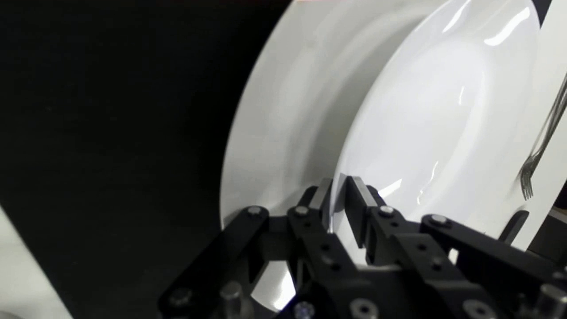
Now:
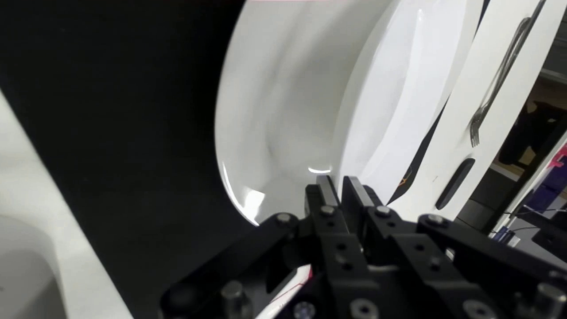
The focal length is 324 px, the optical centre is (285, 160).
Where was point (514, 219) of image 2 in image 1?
out of view
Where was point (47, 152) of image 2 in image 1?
[32, 236]
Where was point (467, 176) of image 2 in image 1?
[521, 229]
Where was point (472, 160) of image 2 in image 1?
[525, 212]
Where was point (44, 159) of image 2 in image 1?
[28, 245]
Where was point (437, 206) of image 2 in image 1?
hidden
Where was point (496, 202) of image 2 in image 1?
[556, 253]
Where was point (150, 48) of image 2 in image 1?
[147, 120]
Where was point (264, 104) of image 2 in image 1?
[277, 173]
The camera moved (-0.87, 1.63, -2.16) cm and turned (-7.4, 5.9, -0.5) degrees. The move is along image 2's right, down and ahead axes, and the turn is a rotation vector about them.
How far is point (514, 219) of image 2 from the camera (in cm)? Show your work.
Same point in image 1: out of view, so can't triangulate
Depth ≈ 244.1 cm
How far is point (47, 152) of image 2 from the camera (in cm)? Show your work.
Same point in image 1: (32, 236)
Lens distortion: small
Without the rotation = (32, 236) rotated by (7.4, -5.9, 0.5) degrees = (-20, 195)
Shift in x = -20 − 47 = -67 px
Pixels from centre = -20 − 285 = -305 px
Depth = (focal length × move right − pixels from centre × move ahead) / shift = (324 × (-0.87) − (-305) × (-2.16)) / (-67) = (-281.88 − 658.8) / (-67) = -940.68 / (-67) = 14.0 cm
